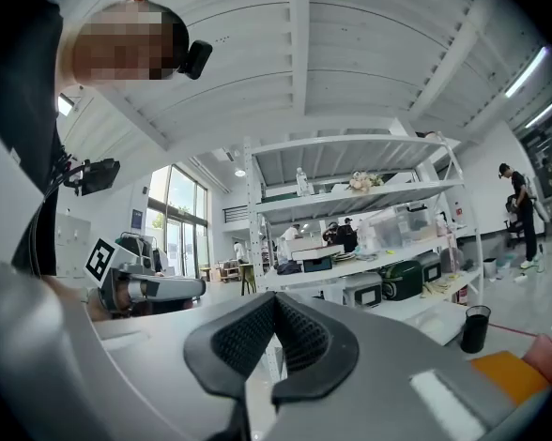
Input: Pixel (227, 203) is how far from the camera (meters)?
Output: I'd estimate 6.515 m.
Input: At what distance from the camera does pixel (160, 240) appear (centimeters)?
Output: Close to 371.3 cm.
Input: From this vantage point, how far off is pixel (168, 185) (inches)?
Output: Roughly 163.9 in from the viewpoint.
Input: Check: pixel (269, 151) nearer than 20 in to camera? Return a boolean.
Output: false
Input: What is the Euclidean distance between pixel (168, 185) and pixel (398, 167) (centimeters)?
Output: Straight line: 591.7 cm.
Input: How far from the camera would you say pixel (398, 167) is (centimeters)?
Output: Estimated at 132.5 cm.
